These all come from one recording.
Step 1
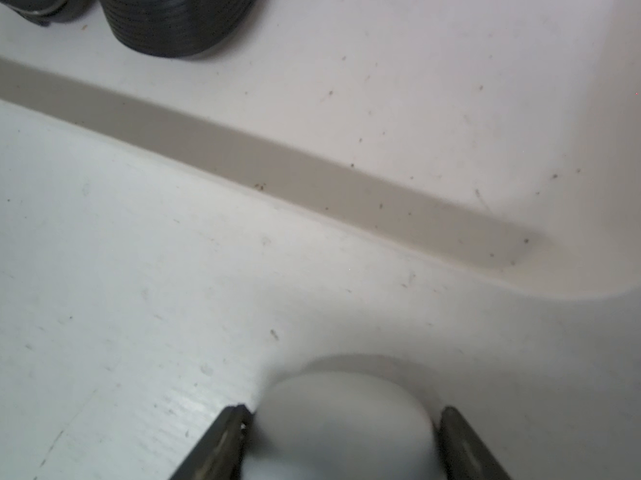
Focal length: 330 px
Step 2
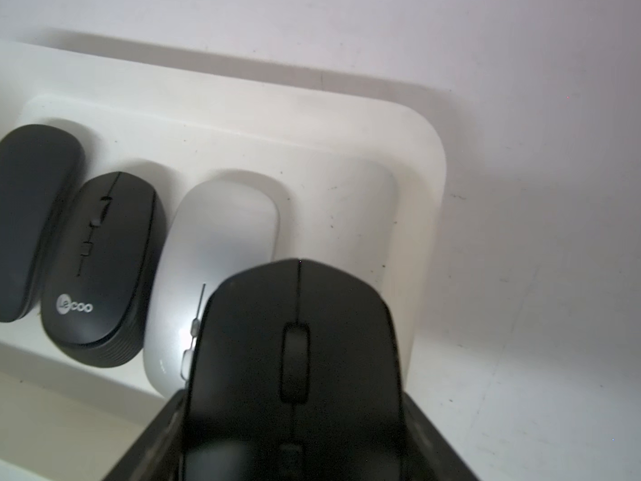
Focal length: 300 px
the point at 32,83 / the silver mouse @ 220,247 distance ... 169 millimetres
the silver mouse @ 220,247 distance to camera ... 160 millimetres
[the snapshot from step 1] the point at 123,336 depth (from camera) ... 116 millimetres
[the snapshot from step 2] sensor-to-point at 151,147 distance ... 174 millimetres
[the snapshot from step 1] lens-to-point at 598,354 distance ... 91 millimetres
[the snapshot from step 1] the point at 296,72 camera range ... 119 millimetres
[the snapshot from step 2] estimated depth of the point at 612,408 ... 163 millimetres
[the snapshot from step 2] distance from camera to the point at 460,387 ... 164 millimetres
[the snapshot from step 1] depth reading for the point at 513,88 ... 105 millimetres
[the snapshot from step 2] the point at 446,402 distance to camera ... 163 millimetres
